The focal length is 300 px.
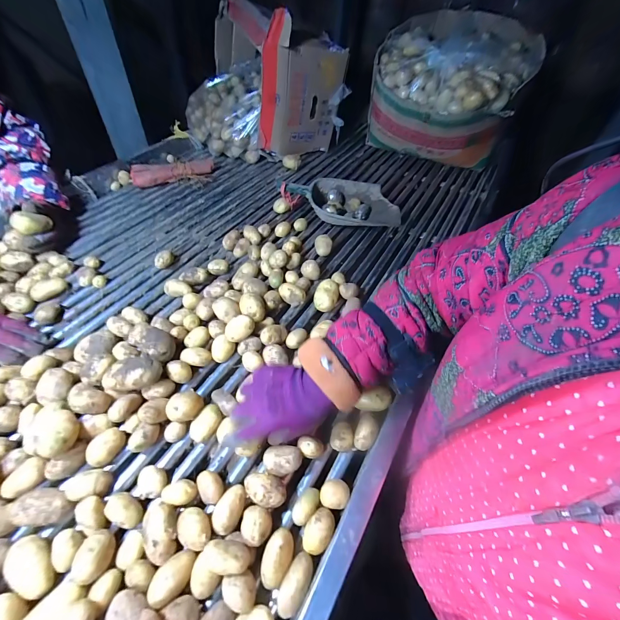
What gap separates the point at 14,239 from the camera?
1.994 ft

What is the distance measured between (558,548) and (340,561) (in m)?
0.236

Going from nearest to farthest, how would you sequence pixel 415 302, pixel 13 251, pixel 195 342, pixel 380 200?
pixel 415 302 < pixel 195 342 < pixel 13 251 < pixel 380 200

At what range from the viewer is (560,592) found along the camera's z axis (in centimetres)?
16.6

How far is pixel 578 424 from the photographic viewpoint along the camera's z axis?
17.4 centimetres

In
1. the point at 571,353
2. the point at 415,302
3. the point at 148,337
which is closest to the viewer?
the point at 571,353

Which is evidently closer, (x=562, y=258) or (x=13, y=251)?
(x=562, y=258)

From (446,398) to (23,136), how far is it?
103.1cm

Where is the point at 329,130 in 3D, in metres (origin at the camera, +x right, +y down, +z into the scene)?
(0.068, -0.628, 1.033)

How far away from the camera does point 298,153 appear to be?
1.039 metres

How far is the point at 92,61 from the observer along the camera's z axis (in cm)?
80.0

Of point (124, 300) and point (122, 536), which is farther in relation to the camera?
point (124, 300)

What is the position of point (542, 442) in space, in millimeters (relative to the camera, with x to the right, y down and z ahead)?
(149, 84, 188)

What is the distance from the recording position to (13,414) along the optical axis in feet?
1.420

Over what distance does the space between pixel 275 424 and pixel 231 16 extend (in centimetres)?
122.5

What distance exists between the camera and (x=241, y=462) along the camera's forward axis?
1.398 feet

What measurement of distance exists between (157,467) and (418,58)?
116.7 cm

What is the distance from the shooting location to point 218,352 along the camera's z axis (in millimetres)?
511

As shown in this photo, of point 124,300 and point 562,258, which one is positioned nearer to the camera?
point 562,258

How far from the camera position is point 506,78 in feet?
2.550

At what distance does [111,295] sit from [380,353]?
570 millimetres

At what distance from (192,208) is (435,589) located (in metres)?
0.920

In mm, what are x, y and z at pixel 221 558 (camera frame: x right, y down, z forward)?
(-95, 266, 317)
